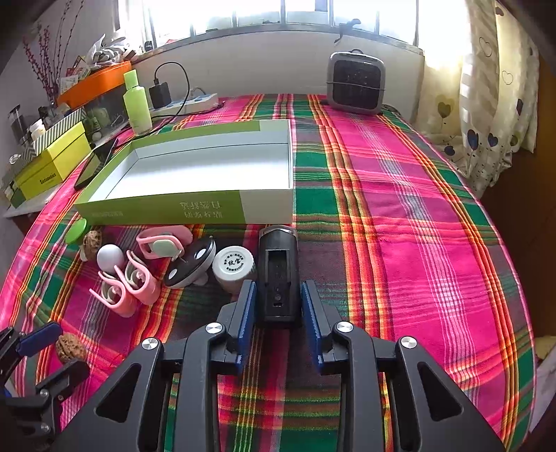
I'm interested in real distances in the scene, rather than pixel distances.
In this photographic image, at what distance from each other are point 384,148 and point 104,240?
1.214 feet

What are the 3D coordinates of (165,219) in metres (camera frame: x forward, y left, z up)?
(0.171, 0.098, 0.012)

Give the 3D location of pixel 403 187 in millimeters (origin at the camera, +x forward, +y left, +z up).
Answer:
(197, -136, 49)

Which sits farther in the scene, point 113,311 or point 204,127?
point 204,127

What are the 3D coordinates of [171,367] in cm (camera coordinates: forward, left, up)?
(6.2, 4.0, -5.1)

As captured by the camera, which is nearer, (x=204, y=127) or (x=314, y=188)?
(x=314, y=188)

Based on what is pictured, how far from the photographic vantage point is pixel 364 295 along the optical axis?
0.128 m

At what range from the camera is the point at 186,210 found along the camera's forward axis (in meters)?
0.163

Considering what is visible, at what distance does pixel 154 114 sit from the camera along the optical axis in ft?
1.364

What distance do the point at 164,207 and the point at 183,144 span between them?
0.484 feet

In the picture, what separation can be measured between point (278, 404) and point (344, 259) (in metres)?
0.106

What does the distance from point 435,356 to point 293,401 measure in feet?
0.308

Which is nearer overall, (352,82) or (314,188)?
(314,188)

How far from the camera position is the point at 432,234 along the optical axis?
0.517 ft

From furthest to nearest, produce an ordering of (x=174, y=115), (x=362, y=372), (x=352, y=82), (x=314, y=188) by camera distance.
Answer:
(x=174, y=115)
(x=352, y=82)
(x=314, y=188)
(x=362, y=372)

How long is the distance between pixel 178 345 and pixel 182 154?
0.263 meters

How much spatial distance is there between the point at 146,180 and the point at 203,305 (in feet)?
0.630

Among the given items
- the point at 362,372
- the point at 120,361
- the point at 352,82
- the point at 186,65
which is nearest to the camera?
the point at 362,372

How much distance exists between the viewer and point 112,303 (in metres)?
0.115

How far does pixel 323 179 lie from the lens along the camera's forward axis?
0.209m

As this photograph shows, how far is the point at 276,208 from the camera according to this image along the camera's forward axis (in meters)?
0.160

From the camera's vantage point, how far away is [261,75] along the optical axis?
19.88 inches

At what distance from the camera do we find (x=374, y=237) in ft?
0.522
